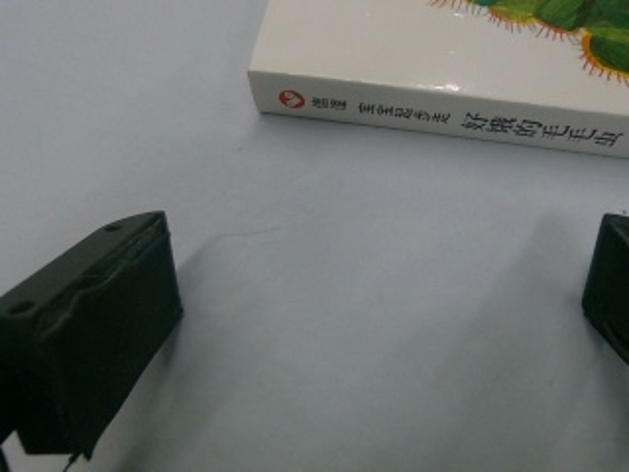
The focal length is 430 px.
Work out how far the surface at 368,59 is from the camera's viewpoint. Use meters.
0.108
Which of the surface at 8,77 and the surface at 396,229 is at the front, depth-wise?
surface at 396,229
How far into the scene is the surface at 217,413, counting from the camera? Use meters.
0.092
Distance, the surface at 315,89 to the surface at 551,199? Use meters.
0.068
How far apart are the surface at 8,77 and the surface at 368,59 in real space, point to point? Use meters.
0.106
